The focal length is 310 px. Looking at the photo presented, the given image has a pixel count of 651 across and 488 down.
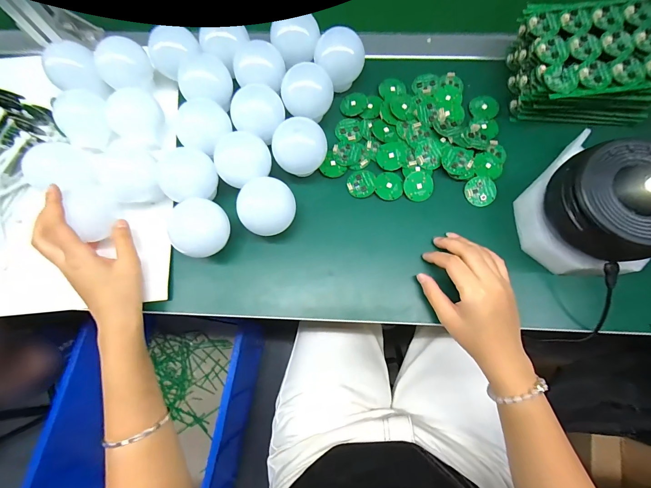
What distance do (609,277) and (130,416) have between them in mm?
478

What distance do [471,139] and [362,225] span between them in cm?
16.5

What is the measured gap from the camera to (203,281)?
35.4 centimetres

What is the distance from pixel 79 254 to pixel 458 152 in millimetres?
415

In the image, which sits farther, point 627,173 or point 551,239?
point 551,239

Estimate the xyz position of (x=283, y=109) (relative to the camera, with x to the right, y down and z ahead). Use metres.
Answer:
(-0.049, -0.158, 0.365)

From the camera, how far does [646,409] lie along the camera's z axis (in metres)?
0.542

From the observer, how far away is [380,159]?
0.377m

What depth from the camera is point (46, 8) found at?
1.308 feet

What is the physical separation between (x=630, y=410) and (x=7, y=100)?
1.057 m

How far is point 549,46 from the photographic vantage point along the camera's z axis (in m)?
0.335

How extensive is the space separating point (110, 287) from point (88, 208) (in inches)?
3.36

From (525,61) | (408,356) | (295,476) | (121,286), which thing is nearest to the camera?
(121,286)

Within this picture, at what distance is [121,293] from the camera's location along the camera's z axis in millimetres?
314

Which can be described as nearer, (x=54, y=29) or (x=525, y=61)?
(x=525, y=61)

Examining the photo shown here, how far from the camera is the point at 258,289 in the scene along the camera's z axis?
35.1 centimetres

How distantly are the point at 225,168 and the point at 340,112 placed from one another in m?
0.166

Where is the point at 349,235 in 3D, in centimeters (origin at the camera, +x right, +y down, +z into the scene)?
(2.8, -1.0, 36.3)

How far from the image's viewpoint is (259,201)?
1.069ft

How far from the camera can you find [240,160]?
0.347 m

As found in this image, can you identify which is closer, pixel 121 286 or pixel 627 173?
pixel 627 173

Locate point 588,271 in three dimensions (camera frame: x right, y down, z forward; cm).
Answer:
(25.9, 2.8, 30.7)

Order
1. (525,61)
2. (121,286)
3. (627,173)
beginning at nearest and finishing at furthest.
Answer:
(627,173), (121,286), (525,61)
